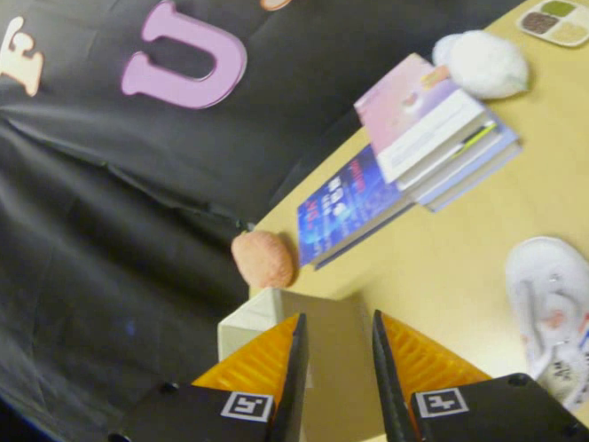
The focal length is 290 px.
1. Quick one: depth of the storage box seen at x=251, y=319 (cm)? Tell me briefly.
42.6 cm or so.
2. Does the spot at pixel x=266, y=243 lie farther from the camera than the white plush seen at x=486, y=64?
Yep
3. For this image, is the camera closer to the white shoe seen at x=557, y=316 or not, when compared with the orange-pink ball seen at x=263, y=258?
Yep
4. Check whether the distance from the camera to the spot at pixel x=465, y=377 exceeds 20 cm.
Nope
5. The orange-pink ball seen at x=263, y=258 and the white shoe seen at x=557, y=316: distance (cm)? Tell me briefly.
Somewhere around 54.8 cm.
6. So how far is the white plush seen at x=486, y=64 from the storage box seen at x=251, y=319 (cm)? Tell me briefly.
Around 54.3 cm.
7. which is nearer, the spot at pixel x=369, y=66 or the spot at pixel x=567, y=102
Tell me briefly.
Closer: the spot at pixel x=567, y=102
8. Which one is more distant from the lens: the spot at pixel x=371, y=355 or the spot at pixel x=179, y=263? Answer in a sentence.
That's the spot at pixel x=179, y=263.
